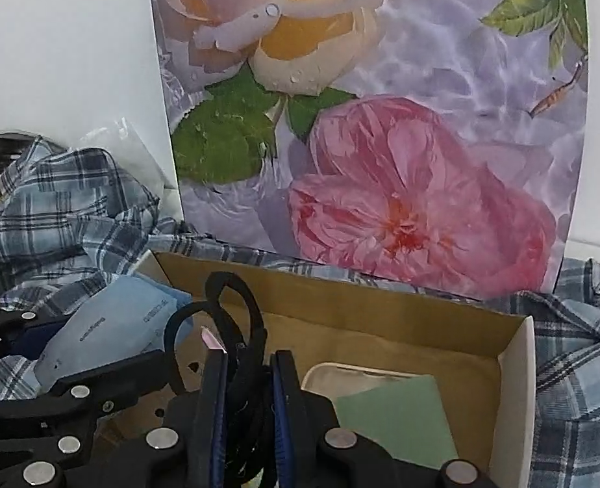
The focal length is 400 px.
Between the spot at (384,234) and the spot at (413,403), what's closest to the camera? In the comparison between the spot at (384,234) and the spot at (413,403), the closer to the camera is the spot at (413,403).
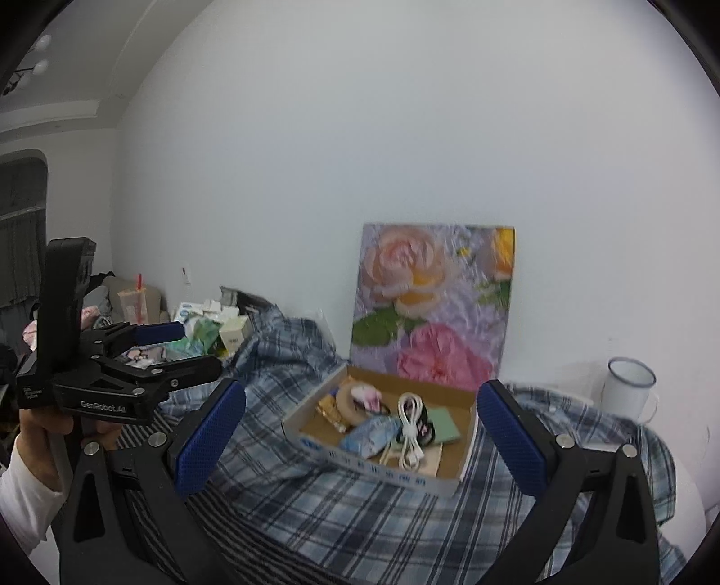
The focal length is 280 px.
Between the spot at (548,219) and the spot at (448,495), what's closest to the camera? In the comparison between the spot at (548,219) and the spot at (448,495), the closer to the camera is the spot at (448,495).
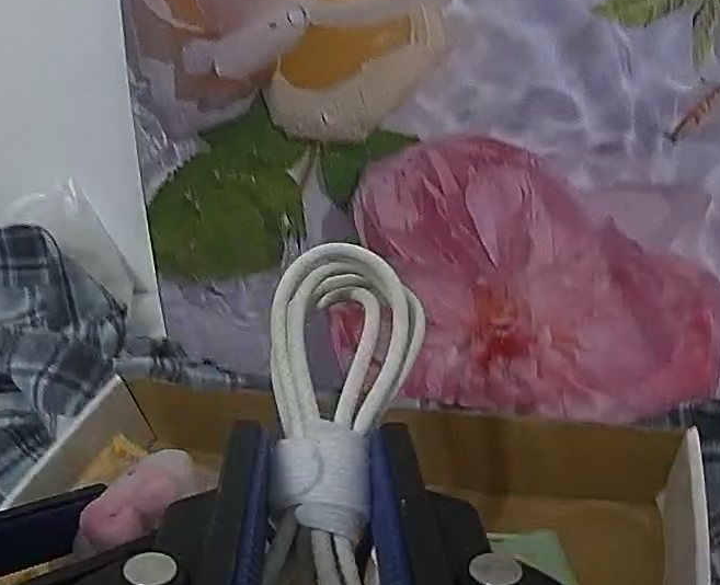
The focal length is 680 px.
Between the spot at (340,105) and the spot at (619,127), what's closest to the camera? In the comparison between the spot at (340,105) and the spot at (619,127), the closer to the camera is the spot at (619,127).
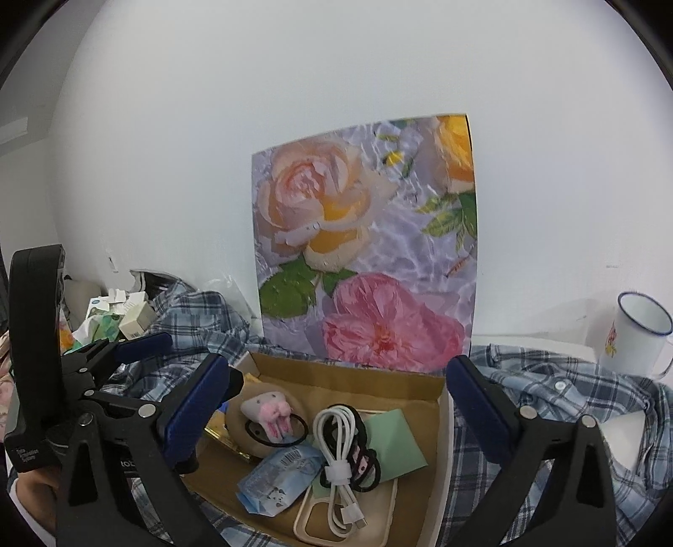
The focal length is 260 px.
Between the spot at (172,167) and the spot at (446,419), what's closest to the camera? In the comparison between the spot at (172,167) and the spot at (446,419), the closer to the camera is the spot at (446,419).
